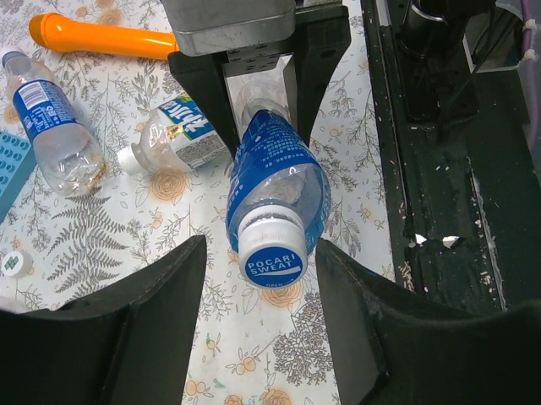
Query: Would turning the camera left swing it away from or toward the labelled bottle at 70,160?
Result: toward
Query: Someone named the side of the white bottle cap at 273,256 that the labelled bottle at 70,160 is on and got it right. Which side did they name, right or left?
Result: left
